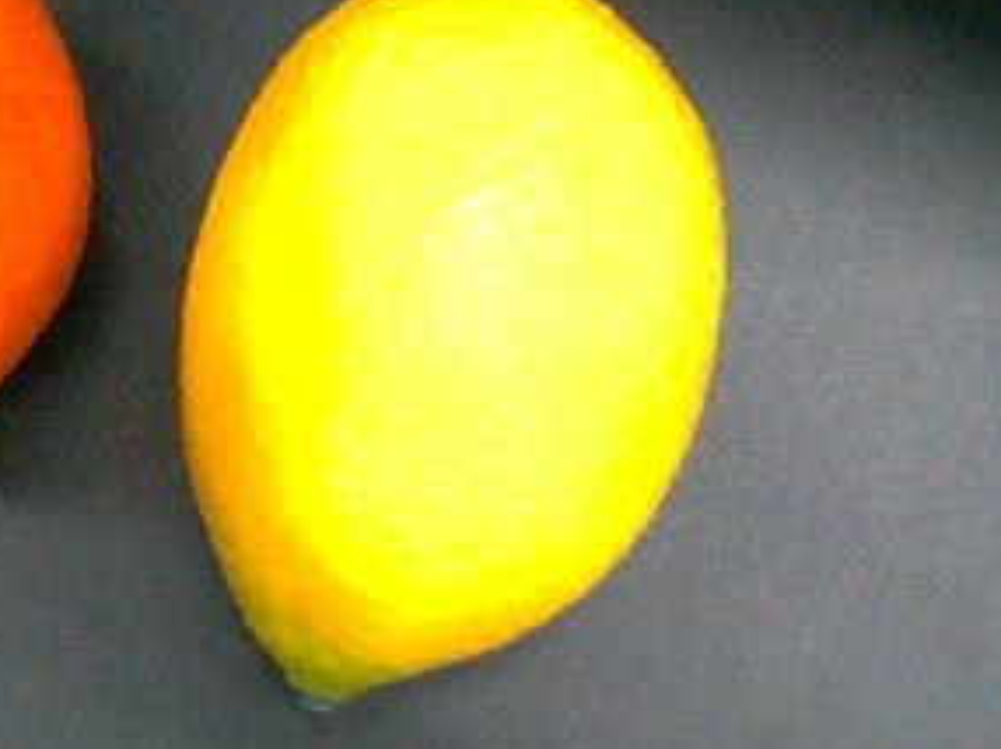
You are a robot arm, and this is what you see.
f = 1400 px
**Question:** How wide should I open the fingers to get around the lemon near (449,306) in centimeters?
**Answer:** 6.4 cm

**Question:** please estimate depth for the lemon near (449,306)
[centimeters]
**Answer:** 14.0 cm

